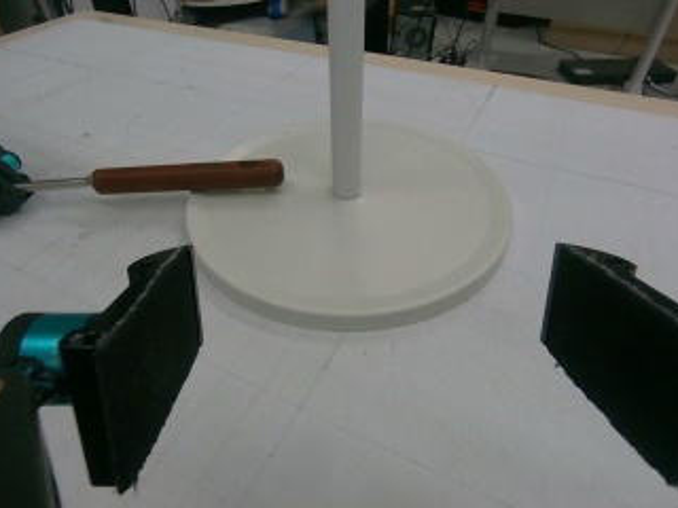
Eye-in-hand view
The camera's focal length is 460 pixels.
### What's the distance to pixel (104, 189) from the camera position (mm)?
Roughly 292 mm.

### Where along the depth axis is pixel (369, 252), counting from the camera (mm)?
261 mm.

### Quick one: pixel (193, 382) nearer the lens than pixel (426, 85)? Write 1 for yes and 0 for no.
1

